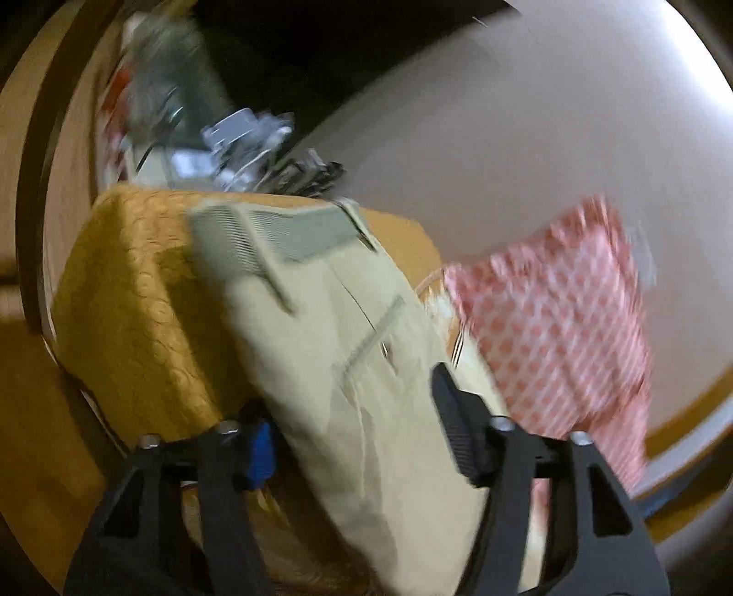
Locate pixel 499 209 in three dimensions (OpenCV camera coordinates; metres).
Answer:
(0.288, -0.196, 0.542)

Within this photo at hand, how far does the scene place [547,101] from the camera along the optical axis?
0.415 meters

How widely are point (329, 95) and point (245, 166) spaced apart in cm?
21.5

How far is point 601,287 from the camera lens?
0.420 meters

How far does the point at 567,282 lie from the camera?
439mm

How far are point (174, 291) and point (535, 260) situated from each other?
0.579m

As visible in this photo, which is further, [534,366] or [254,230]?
[534,366]

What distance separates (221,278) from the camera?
8.6 cm

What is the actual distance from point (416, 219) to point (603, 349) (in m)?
0.509

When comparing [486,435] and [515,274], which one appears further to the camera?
[515,274]

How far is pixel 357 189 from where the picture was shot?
646 mm

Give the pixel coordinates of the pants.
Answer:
(348, 349)

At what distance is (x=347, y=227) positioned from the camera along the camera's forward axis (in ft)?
0.648

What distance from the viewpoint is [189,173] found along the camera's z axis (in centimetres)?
42.3

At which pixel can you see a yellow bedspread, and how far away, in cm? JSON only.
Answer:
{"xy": [138, 298], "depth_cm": 7.2}

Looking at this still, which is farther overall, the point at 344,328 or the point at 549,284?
the point at 549,284

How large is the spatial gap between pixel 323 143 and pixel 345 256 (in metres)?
0.614

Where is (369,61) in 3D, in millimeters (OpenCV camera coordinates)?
(6, -448, 391)

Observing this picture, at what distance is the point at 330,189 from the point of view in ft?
2.187
